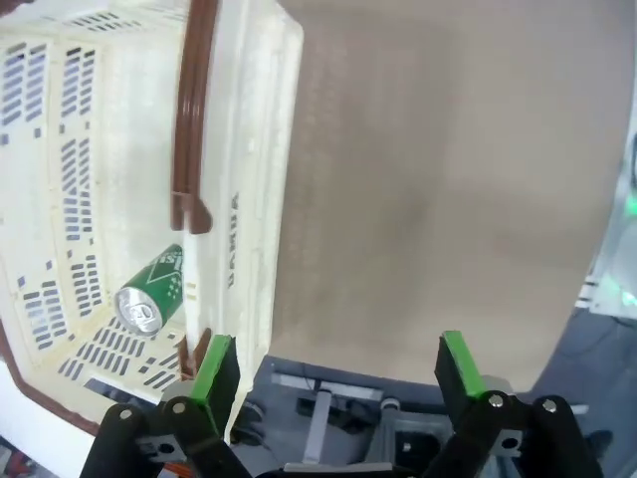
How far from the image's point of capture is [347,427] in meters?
1.594

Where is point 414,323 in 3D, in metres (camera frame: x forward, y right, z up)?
(0.396, 0.111, -0.089)

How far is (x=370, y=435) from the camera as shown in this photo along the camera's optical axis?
1587mm

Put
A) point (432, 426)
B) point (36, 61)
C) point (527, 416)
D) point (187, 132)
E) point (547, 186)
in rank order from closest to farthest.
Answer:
1. point (527, 416)
2. point (187, 132)
3. point (36, 61)
4. point (547, 186)
5. point (432, 426)

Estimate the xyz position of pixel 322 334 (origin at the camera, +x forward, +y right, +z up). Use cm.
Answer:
(41.9, 0.7, -10.5)

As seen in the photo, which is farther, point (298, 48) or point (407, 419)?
point (407, 419)

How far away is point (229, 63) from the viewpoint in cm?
16.7

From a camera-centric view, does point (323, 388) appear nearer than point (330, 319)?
No

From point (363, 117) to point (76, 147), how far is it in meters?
0.317

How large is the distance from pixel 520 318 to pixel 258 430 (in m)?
1.674

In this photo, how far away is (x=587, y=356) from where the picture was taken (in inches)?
51.96

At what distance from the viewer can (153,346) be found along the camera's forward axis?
1.312 ft

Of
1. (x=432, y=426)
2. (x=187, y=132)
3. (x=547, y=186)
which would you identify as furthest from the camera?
(x=432, y=426)

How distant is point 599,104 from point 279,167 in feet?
1.148

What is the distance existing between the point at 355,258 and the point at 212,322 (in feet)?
0.654

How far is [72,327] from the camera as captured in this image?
1.216ft

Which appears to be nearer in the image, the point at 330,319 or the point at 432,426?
the point at 330,319

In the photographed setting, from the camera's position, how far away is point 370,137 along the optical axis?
0.335 metres

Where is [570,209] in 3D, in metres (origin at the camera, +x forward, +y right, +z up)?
(0.322, 0.274, 0.038)

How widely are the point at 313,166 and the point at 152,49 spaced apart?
0.744 ft

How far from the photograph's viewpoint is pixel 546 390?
1418 millimetres

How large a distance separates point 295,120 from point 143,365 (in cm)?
31.6

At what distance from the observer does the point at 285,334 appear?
1.403ft
